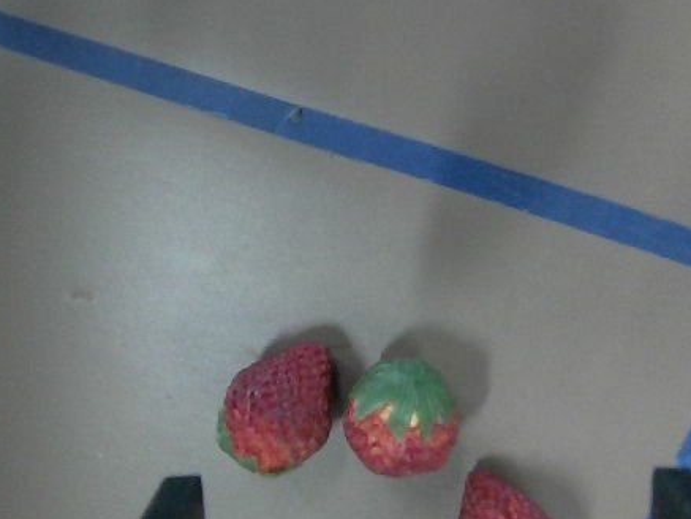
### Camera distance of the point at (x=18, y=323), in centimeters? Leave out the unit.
23.6

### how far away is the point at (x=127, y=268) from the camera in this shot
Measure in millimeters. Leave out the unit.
224

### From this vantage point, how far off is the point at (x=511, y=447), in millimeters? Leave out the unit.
219

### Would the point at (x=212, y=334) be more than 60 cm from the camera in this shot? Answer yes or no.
no

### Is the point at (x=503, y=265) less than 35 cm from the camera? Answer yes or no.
yes

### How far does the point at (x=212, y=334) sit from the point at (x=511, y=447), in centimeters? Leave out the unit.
9.6

